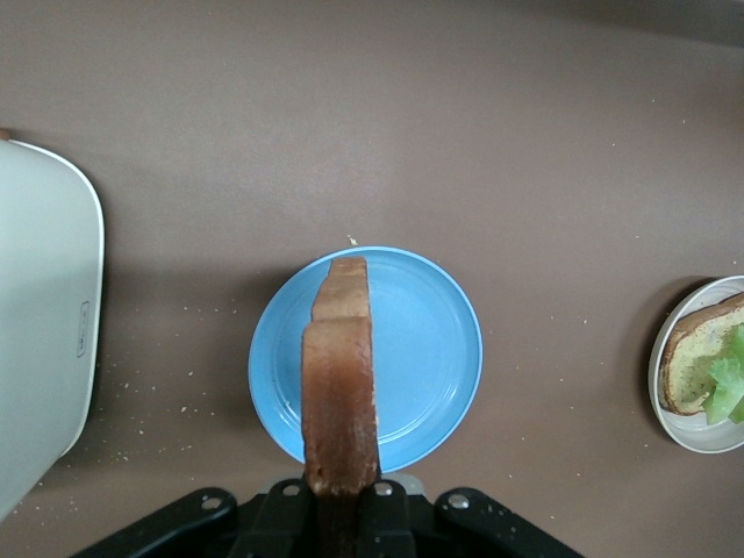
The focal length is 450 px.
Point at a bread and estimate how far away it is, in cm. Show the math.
Location: (699, 334)
Opposite edges: (669, 410), (717, 305)
Apparent span = √((717 − 669)² + (410 − 305)²) = 115 px
Actual span ≈ 12.3 cm
Depth = focal length × actual span / apparent span = 450 × 12.3 / 115 = 48.1 cm
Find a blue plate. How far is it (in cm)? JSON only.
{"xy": [427, 342], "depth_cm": 40.2}
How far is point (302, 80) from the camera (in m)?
0.35
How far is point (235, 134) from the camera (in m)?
0.34
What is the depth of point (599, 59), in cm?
41.2
